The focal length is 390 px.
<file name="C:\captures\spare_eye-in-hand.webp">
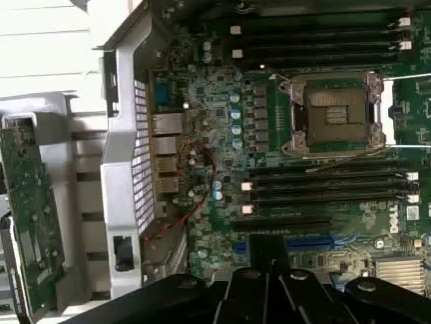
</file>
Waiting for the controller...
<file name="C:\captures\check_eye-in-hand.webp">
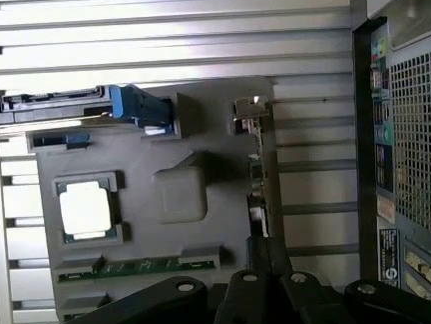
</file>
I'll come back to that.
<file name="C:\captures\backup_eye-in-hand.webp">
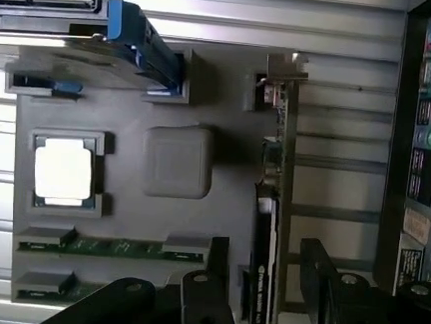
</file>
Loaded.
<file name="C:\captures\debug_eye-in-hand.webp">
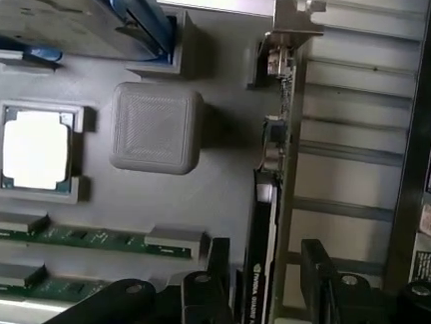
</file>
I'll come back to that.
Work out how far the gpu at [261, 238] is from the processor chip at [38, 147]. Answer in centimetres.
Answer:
16.0 cm.
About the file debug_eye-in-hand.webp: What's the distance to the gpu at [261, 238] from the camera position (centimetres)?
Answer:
19.6 cm.
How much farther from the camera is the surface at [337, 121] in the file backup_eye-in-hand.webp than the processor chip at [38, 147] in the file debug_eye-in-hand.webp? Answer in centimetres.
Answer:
4.1 cm.
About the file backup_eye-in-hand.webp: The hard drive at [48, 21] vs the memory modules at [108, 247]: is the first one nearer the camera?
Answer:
Yes.
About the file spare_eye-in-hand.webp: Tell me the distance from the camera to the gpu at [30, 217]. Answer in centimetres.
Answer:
32.7 cm.
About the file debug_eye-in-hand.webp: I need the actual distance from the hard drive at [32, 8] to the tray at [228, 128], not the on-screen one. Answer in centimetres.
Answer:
14.0 cm.
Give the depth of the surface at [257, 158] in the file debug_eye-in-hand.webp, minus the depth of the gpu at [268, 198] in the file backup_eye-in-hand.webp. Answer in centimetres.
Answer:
3.7 cm.
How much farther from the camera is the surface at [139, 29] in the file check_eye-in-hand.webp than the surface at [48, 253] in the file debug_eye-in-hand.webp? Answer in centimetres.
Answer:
7.7 cm.
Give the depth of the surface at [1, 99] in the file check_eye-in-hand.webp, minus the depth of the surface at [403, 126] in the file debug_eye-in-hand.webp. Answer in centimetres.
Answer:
-5.7 cm.
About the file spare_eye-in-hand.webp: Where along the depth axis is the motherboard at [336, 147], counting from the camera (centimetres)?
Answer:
35.0 cm.
